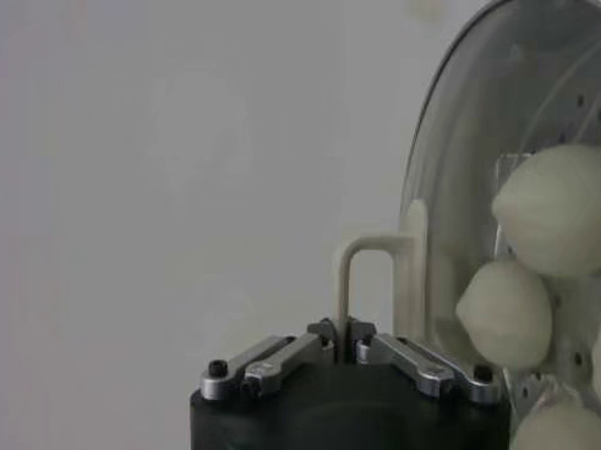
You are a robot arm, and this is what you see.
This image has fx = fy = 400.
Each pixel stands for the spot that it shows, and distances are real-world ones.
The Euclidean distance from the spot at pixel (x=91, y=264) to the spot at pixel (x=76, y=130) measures 0.168 m.
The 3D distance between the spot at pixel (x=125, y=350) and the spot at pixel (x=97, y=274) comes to 0.100 m.
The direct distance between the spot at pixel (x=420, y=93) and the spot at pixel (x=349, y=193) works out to 0.163 m.
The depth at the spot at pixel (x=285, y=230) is 0.513 m.
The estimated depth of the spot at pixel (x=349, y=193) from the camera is 0.516 m.
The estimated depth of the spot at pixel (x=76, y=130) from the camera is 0.513 m.
